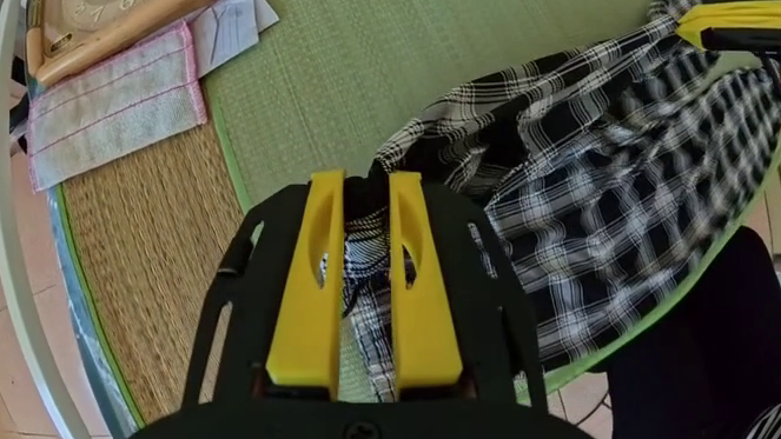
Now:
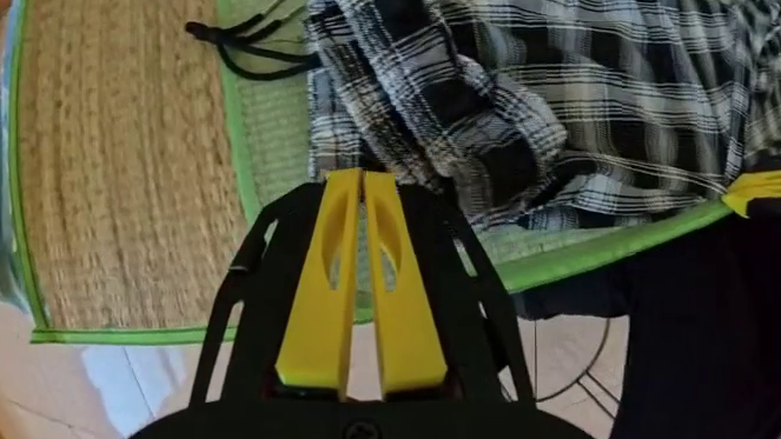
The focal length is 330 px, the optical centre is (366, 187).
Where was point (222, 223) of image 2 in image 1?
hidden
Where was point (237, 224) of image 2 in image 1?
hidden
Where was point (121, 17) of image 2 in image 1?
[189, 291]
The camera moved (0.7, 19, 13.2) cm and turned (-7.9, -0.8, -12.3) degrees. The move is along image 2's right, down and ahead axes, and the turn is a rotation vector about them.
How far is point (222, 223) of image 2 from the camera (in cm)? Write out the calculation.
Match in image 1: hidden, so can't triangulate
Depth ~ 24.3 cm
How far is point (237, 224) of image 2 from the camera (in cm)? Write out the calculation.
Match in image 1: hidden, so can't triangulate
Depth ~ 24.3 cm
